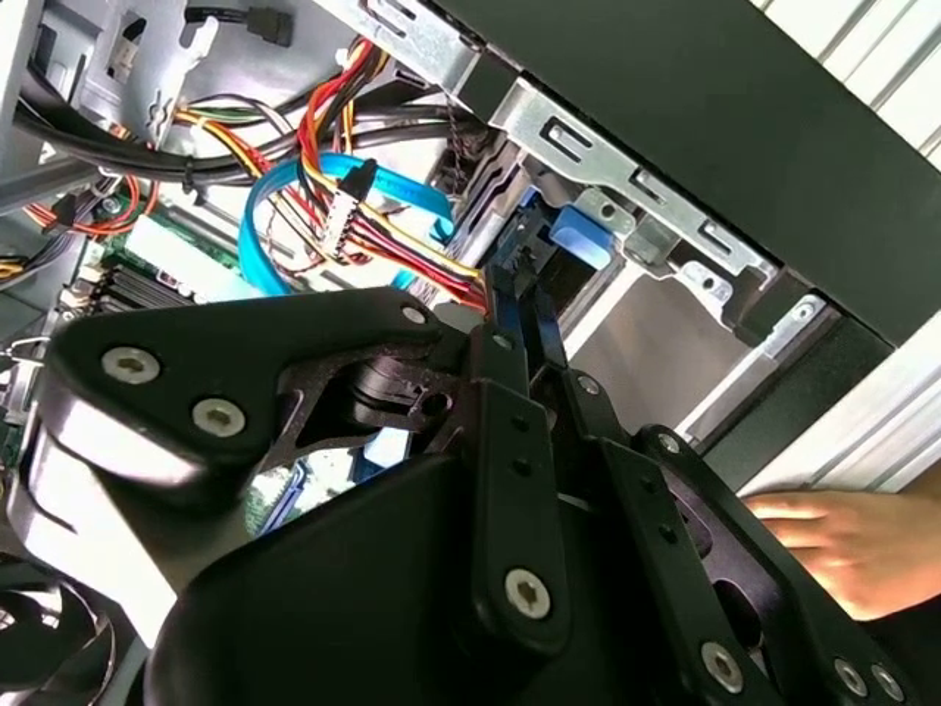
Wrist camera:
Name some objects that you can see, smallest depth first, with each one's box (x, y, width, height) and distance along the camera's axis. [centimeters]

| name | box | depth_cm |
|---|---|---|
| black cable connector | [337, 159, 41, 43] | 14.9 |
| black cable | [16, 66, 278, 105] | 18.0 |
| black cable | [15, 103, 281, 82] | 21.8 |
| black cable | [353, 121, 134, 28] | 22.3 |
| black cable connector | [43, 193, 36, 45] | 25.1 |
| black cable connector | [246, 7, 48, 40] | 26.3 |
| green circuit board | [101, 199, 139, 75] | 29.7 |

